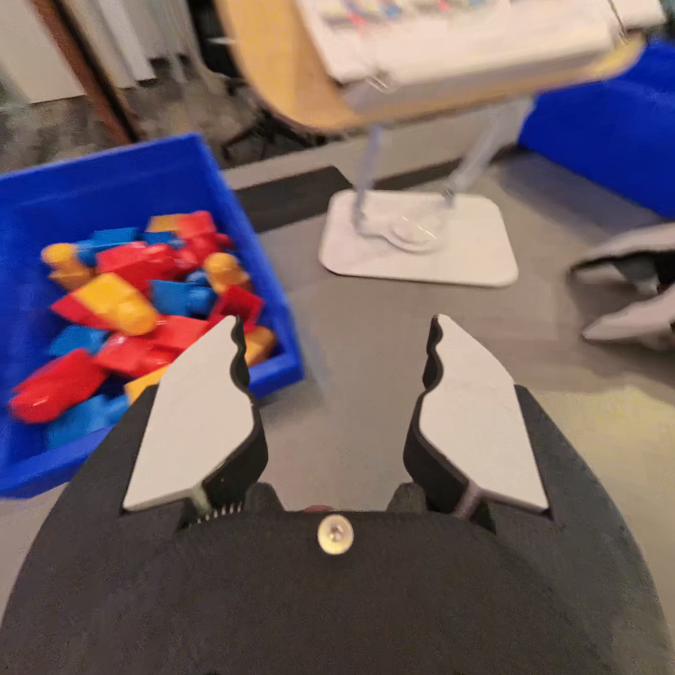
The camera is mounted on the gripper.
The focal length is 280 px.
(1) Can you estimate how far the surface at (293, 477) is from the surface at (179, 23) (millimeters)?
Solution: ~4502 millimeters.
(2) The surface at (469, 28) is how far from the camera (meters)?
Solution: ~0.190 meters.
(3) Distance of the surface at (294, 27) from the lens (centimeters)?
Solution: ~17.4 centimeters.
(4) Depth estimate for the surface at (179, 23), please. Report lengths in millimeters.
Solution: ~2863 millimeters.
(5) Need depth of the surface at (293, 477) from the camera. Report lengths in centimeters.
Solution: ~21.7 centimeters.
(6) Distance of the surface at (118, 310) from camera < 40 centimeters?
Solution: Yes.
